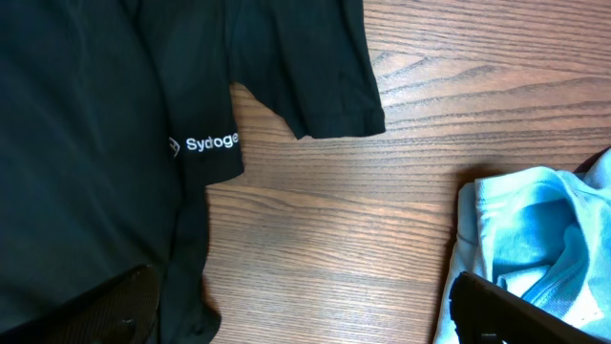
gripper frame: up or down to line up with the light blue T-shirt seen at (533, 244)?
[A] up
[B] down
B
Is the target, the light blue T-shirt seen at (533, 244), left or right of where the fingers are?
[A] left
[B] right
B
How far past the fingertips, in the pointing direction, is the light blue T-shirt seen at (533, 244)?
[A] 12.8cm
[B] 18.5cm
A
